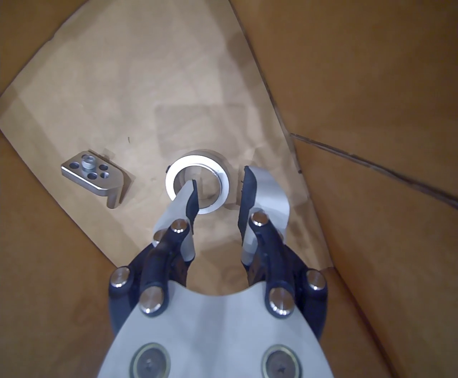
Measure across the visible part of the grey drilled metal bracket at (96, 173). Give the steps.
Actual size ≈ 2.6 cm
Edges: (86, 188), (106, 161)
Size in pixels = √((106 - 86)² + (188 - 161)²) = 34 px
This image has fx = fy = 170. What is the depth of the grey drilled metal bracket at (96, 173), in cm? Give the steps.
Distance from the camera = focal length × actual size / size in pixels = 170 × 2.6 / 34 = 13.0 cm
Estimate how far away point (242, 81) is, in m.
0.11
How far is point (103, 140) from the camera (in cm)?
13.5
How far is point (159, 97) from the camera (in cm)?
12.0
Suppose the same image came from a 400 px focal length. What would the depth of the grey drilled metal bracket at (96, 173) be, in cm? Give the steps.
Distance from the camera = focal length × actual size / size in pixels = 400 × 2.6 / 34 = 30.6 cm
